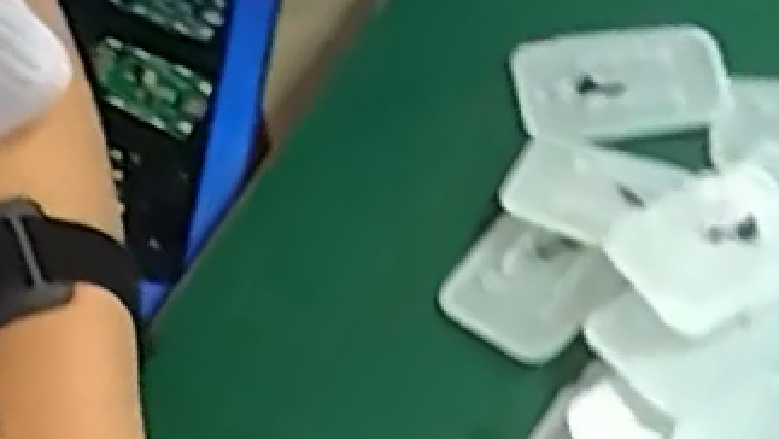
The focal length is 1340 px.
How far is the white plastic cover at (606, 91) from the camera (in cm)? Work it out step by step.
Edges: (515, 95), (728, 77)
True span ~ 7.5 cm
Span in the image = sqrt((728 - 515)**2 + (95 - 77)**2) = 214 px
Distance from the camera = focal length * true span / span in the image = 1340 * 7.5 / 214 = 47.0 cm
